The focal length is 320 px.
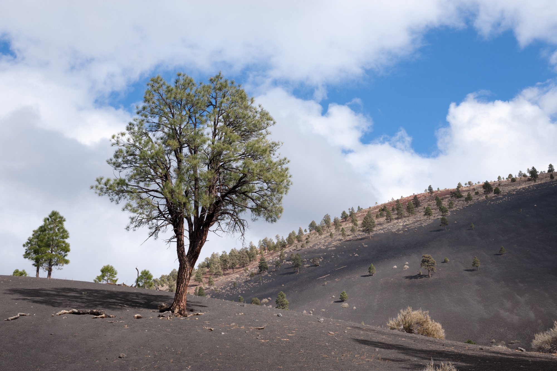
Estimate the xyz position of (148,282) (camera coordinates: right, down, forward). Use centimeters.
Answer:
(-1682, 1258, 4206)

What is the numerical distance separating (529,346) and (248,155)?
132 feet

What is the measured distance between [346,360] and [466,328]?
43.3 meters

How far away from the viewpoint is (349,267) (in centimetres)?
7656

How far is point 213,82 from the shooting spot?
1638cm

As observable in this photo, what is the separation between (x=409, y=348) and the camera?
436 inches

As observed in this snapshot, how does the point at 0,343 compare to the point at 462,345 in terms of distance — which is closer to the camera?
the point at 0,343

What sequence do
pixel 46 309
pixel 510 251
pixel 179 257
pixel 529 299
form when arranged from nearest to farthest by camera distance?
pixel 46 309 < pixel 179 257 < pixel 529 299 < pixel 510 251

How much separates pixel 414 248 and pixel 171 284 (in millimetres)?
58298

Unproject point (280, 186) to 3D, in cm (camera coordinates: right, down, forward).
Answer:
(9, 6, 1461)

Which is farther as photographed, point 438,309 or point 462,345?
point 438,309

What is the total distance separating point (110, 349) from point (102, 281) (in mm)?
36870

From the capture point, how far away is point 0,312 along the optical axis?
10.8 meters

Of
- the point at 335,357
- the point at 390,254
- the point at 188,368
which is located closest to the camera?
the point at 188,368

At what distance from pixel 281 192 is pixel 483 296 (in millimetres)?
52390

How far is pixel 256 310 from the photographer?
688 inches

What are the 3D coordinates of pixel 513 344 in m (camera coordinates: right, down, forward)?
(26.47, 17.93, 36.56)

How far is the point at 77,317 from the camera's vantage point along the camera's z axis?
11133mm

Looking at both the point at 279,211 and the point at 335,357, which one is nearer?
the point at 335,357

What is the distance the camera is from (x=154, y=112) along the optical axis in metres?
15.6

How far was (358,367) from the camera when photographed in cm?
802

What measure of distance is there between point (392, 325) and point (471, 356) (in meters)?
11.5

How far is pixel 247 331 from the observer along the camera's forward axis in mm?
11695
